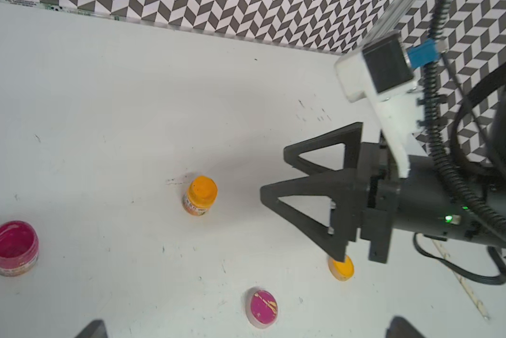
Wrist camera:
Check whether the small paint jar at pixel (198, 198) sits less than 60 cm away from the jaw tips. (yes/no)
yes

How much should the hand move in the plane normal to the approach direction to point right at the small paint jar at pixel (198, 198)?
3.5 cm to the left, 12.4 cm down

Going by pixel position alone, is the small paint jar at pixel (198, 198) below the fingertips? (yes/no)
no

